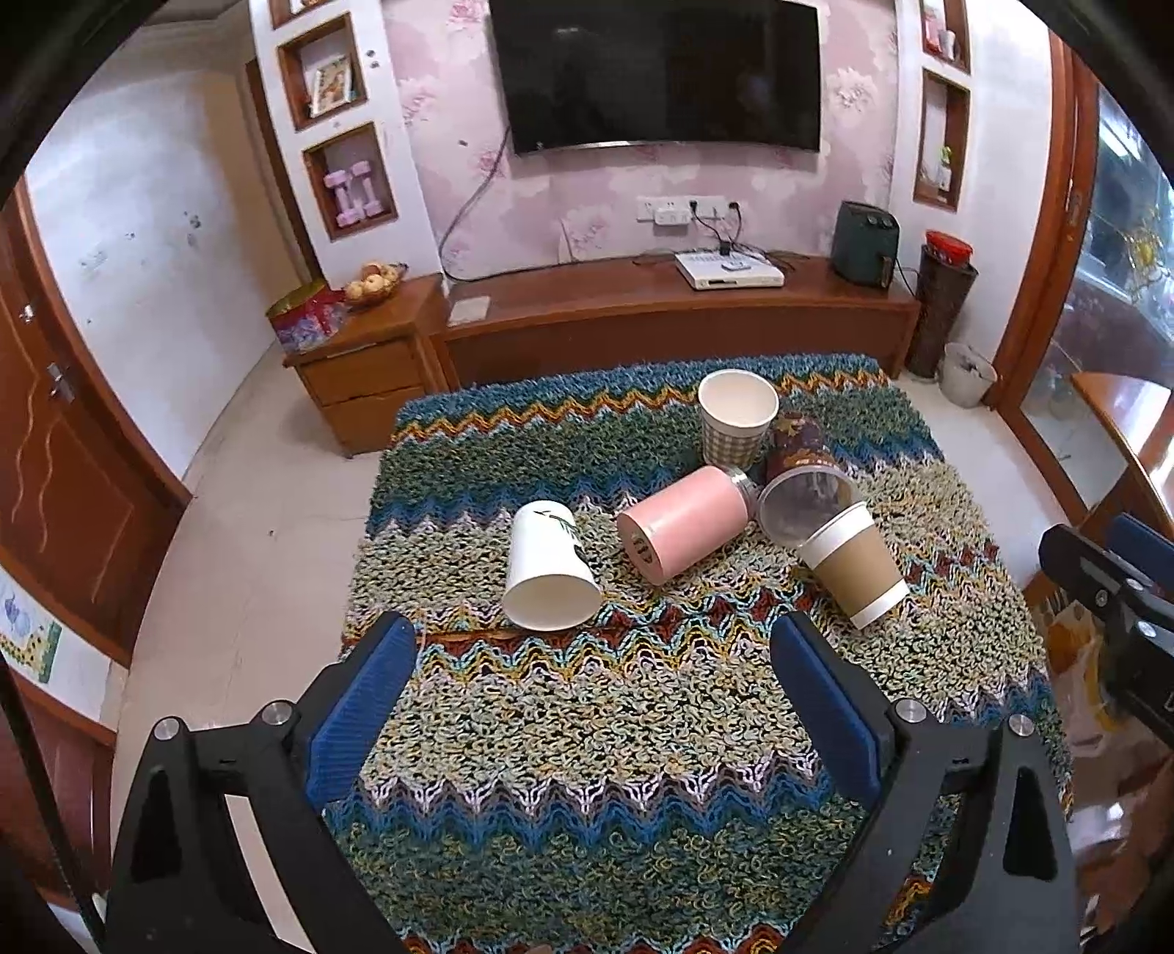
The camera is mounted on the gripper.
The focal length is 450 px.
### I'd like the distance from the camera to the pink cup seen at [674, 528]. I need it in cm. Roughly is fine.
33 cm, roughly.

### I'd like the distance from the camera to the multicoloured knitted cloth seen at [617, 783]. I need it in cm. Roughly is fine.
26 cm, roughly.

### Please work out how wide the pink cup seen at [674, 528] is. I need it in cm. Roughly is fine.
I'd estimate 6 cm.

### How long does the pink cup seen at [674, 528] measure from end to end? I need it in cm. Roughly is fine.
close to 11 cm

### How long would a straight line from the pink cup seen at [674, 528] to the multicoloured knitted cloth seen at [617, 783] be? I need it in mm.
Estimated: 190 mm.

